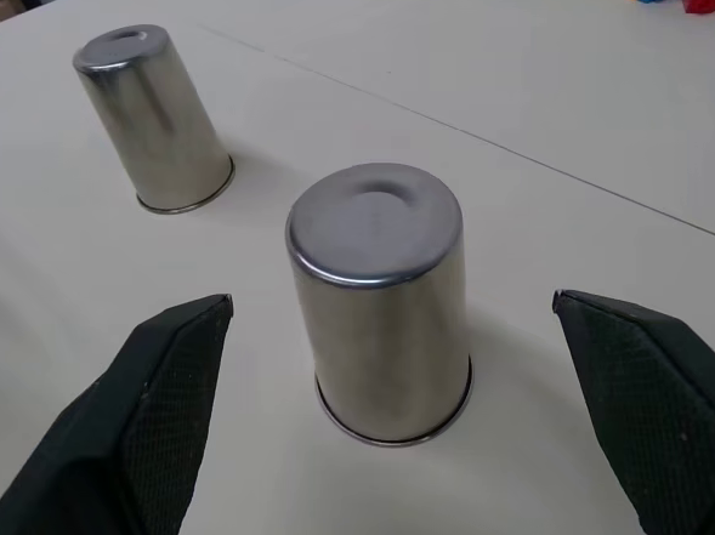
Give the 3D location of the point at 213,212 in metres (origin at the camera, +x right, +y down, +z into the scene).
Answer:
(-0.080, -0.030, 0.263)

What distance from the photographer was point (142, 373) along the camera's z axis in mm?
65

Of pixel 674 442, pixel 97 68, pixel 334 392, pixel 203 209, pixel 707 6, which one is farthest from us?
pixel 707 6

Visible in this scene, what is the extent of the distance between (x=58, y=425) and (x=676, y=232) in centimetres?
23.9

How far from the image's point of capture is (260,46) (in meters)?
0.394

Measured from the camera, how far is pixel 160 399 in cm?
6.5

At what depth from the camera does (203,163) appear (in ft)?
0.834

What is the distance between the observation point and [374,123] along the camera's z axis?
0.301 m

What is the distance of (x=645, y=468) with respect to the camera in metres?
0.072

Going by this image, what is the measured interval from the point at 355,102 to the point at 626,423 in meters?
0.281

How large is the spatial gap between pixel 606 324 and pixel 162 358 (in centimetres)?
7.4

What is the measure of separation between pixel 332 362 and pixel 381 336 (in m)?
0.024

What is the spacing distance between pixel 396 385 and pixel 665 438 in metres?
0.084

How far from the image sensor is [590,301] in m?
0.092

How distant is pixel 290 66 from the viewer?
1.194 feet

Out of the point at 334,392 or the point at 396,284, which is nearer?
the point at 396,284

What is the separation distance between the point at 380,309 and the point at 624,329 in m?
0.059

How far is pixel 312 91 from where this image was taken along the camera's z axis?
335 mm

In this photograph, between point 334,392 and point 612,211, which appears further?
point 612,211

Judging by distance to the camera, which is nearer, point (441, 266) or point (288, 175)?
point (441, 266)

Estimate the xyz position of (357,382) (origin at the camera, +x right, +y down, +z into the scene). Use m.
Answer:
(0.000, 0.035, 0.147)

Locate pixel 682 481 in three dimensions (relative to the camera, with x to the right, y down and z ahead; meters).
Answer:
(0.044, 0.029, 0.065)

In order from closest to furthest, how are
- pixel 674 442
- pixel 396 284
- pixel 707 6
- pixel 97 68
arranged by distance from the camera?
pixel 674 442 → pixel 396 284 → pixel 97 68 → pixel 707 6
